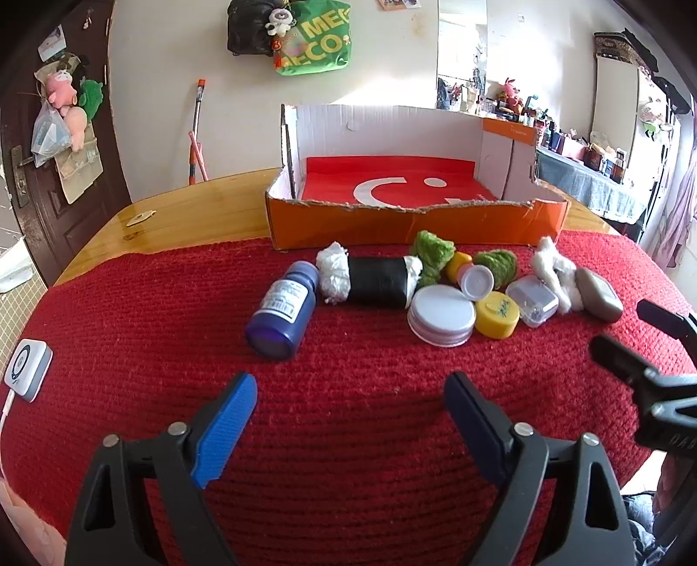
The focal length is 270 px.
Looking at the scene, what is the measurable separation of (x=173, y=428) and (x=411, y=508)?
9.0 cm

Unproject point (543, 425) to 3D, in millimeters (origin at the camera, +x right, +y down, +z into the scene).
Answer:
(95, 60, 95)

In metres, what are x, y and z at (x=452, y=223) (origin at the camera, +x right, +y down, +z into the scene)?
(0.076, -0.058, 0.180)

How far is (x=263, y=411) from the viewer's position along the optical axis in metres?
0.11

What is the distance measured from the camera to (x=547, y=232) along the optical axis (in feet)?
0.65

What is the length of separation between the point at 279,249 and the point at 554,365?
8.22 inches

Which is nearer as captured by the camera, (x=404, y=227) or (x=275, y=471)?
(x=275, y=471)

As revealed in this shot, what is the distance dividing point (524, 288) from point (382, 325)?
98mm

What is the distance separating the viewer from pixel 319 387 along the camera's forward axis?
119mm

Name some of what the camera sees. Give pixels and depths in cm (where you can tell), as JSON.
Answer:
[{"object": "red liner", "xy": [392, 183], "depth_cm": 32.3}, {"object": "grey box", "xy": [599, 294]}, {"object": "open orange cardboard box", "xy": [414, 227]}, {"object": "red knitted mat", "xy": [349, 392], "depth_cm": 11.7}, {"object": "blue bottle", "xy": [283, 309], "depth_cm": 12.2}, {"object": "yellow cap", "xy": [497, 315], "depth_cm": 13.5}]

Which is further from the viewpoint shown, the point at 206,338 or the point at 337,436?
the point at 206,338

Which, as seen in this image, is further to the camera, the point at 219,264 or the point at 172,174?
the point at 172,174

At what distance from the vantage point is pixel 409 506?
78mm

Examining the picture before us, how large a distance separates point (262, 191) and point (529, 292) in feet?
1.08

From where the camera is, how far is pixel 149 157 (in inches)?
38.25

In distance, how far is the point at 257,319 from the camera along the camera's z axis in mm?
118

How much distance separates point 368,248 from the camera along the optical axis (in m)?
0.20

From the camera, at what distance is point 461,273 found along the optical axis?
146mm
